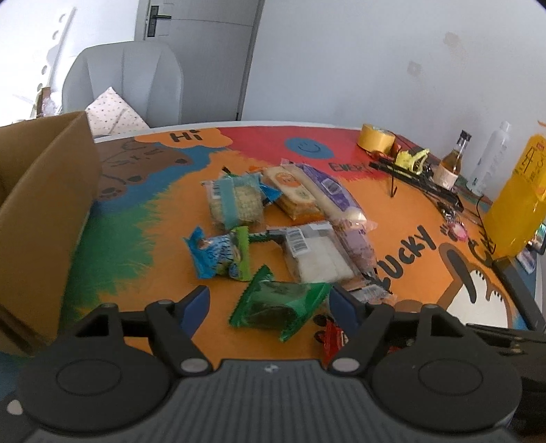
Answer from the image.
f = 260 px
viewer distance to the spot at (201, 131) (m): 0.433
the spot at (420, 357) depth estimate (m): 0.055
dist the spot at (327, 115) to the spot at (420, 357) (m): 1.289
